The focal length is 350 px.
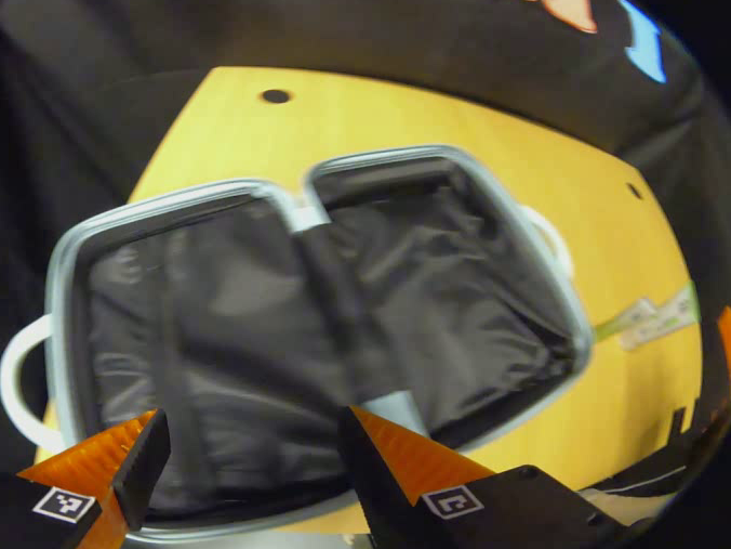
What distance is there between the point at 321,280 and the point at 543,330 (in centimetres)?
25.4

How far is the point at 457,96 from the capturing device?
2.009 feet

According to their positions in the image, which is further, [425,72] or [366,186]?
[425,72]

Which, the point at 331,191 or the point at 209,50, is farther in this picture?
the point at 209,50

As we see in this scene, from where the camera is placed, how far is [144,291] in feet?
0.803

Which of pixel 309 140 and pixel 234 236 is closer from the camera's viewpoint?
pixel 234 236

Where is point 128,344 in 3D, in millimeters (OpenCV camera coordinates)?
(-176, 63, 212)

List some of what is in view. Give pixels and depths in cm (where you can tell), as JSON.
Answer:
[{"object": "tube", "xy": [646, 318]}, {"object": "wooden table", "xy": [381, 116], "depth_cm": 53.2}, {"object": "white handle", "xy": [15, 392], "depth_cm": 14.3}, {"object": "suitcase", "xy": [316, 316], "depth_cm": 26.6}]

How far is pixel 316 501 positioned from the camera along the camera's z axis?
0.622 feet

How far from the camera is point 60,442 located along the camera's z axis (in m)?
0.145

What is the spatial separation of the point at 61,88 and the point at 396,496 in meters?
0.862

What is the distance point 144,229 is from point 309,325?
0.182 m

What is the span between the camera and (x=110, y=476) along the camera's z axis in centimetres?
6.1

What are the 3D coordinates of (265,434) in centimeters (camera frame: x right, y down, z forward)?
(-6.2, 12.8, 21.2)

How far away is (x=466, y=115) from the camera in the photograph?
608 millimetres

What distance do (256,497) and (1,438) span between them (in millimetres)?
672

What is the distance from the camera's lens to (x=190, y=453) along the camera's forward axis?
18.8 centimetres

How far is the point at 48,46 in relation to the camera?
0.301 meters
